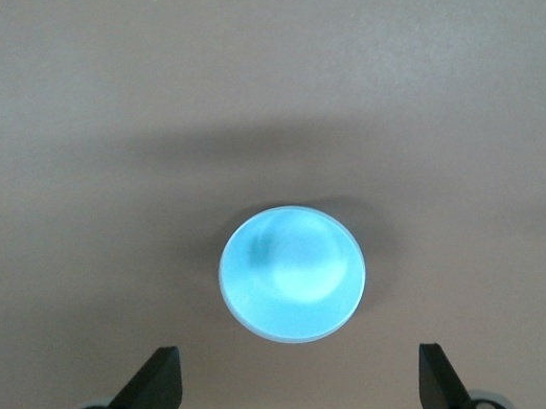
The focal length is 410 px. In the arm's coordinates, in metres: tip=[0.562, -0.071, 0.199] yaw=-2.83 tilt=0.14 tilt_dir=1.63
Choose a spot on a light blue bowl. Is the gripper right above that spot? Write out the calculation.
Light blue bowl: pixel (293, 271)
Going straight down, the gripper lands at: (319, 220)
Offset right in the image ≈ -0.025 m
Offset up in the image ≈ -0.053 m
Image right, in the arm's axes = (cos(yaw), sin(yaw)) = (cos(-2.83), sin(-2.83)) = (-0.952, -0.307)
Image up, in the arm's axes = (-sin(yaw), cos(yaw)) = (0.307, -0.952)
Move = offset right * image right + offset up * image up = -0.025 * (-0.952, -0.307) + (-0.053) * (0.307, -0.952) = (0.008, 0.058) m
New position = tip + move = (0.562, -0.071) + (0.008, 0.058) = (0.570, -0.013) m
Distance to move = sqrt(0.008^2 + 0.058^2) = 0.059 m
Lined up (within 0.02 m)? 0.059 >= 0.02, so no
